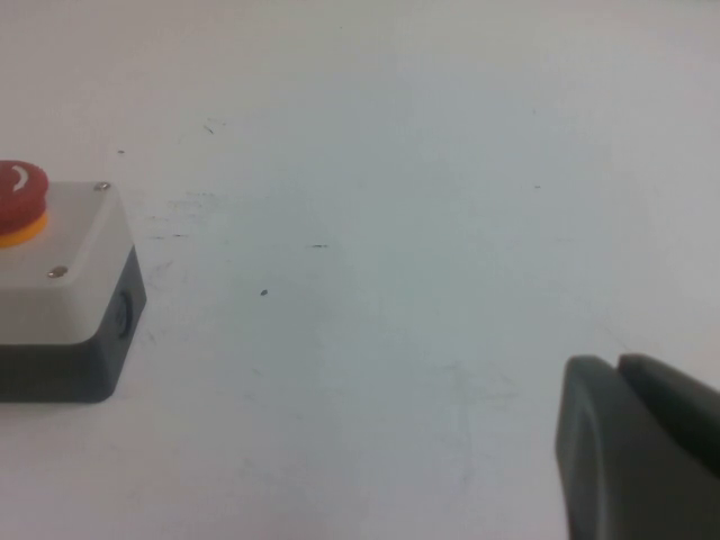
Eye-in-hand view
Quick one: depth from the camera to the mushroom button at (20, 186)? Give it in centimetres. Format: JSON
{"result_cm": 25.4}
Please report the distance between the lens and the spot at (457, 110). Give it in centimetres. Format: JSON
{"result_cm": 48.4}
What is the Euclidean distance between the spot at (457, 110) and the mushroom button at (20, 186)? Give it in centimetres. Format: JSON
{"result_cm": 31.5}
